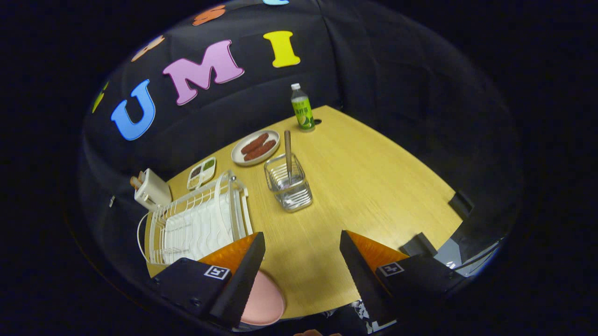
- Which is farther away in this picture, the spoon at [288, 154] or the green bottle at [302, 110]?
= green bottle
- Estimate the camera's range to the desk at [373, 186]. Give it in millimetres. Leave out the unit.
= 312
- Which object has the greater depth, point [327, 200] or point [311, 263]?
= point [327, 200]
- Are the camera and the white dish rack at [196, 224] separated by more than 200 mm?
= yes
